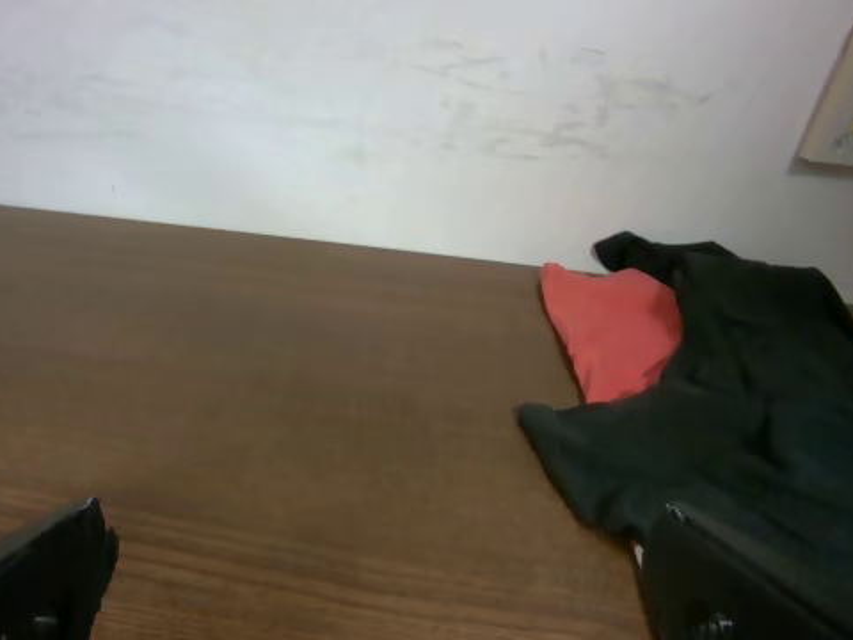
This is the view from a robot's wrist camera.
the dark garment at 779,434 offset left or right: right by 0.22m
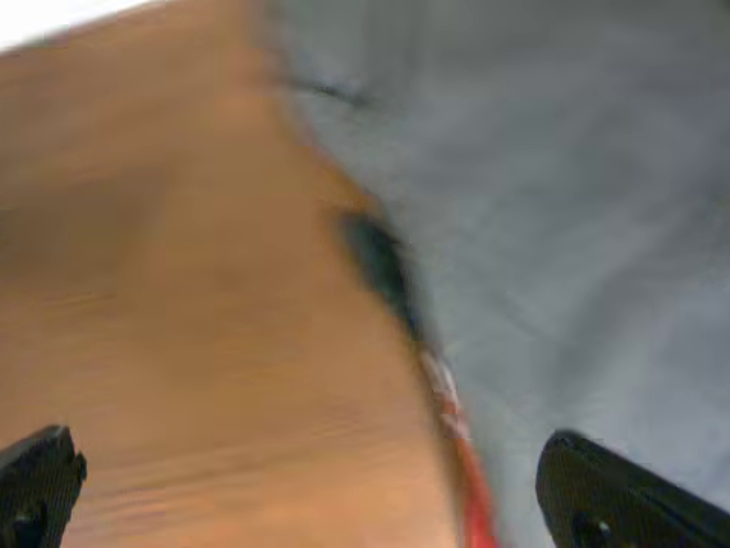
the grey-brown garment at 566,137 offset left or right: right by 0.17m
